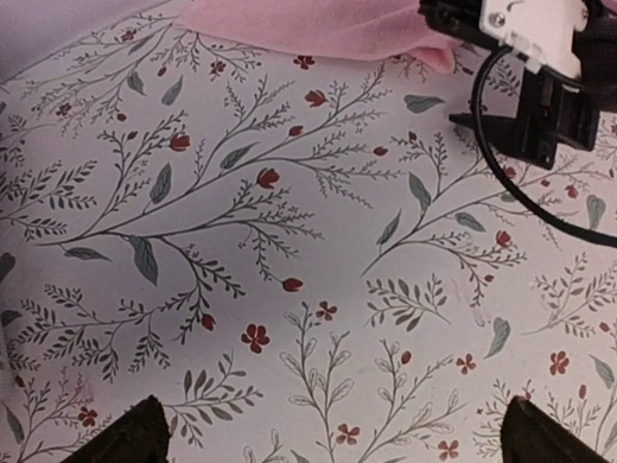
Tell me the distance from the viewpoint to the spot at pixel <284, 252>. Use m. 0.253 m.
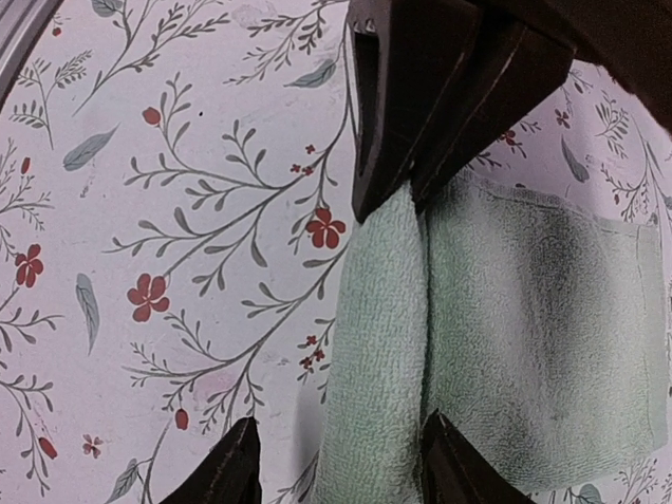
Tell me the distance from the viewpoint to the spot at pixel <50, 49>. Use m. 0.134 m.
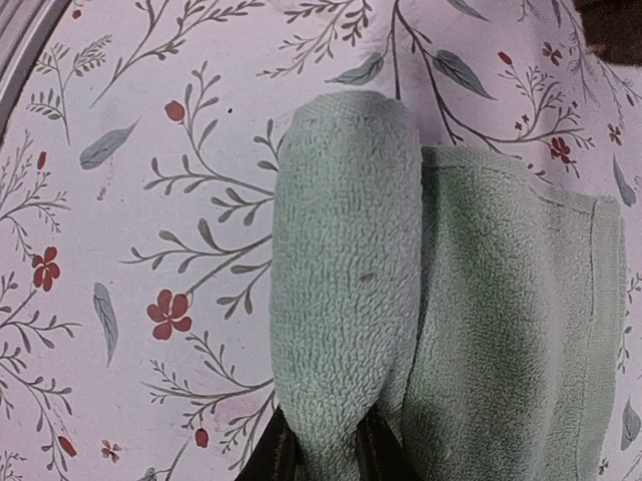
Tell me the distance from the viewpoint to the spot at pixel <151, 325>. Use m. 0.111 m.
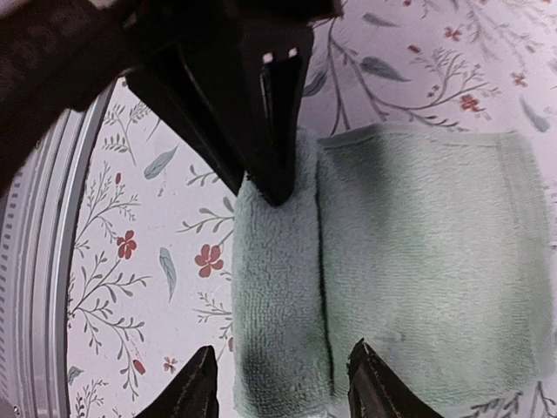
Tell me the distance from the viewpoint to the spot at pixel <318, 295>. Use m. 0.126 m.
